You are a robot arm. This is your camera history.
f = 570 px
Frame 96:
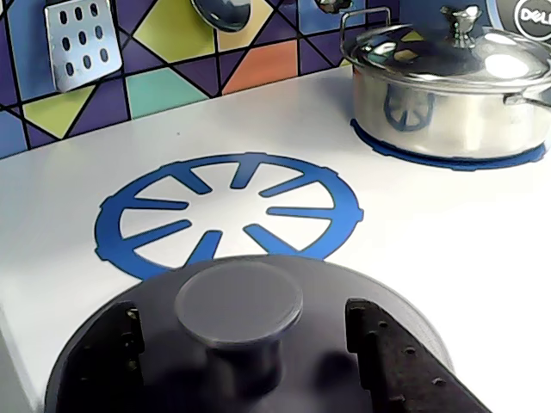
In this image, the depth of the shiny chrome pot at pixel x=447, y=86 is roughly 22.1 centimetres.
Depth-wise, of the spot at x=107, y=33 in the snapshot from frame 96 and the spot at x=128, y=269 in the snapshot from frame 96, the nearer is the spot at x=128, y=269 in the snapshot from frame 96.
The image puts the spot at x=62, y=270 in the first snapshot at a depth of 18.0 centimetres.
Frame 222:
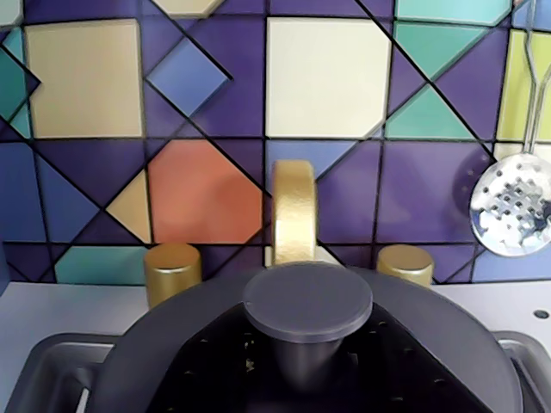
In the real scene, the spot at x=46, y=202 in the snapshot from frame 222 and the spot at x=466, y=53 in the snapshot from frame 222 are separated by 21.2 centimetres, point to point.
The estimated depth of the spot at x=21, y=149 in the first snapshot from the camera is 28.5 centimetres.
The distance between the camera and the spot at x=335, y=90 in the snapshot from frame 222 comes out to 25.5 centimetres.
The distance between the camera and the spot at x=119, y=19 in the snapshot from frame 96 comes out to 28.7 centimetres.
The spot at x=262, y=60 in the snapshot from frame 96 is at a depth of 34.8 centimetres.
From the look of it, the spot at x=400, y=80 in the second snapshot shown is 25.6 centimetres from the camera.
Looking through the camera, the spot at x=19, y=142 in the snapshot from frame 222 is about 25.8 centimetres away.
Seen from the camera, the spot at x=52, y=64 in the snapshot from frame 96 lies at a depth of 26.2 centimetres.
